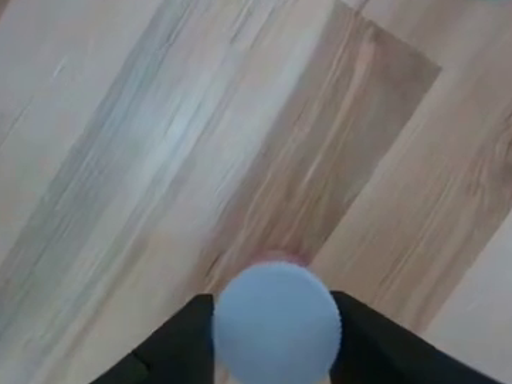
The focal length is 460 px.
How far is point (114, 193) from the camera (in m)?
0.158
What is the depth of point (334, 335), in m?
0.091
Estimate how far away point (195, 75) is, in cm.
15.4
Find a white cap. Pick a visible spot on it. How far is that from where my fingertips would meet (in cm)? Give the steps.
Where the fingertips would meet: pixel (267, 315), depth ≈ 11.0 cm
White cap: pixel (278, 328), depth ≈ 9.4 cm
Forward = object depth − fingertip depth = 9.4 − 11.0 = -1.6 cm
Right of the fingertips ≈ 0.1 cm
Down from the fingertips ≈ 0.0 cm
Total distance = √(forward² + right² + down²) = √((-1.6)² + 0.1² + 0.0²) = 1.6 cm
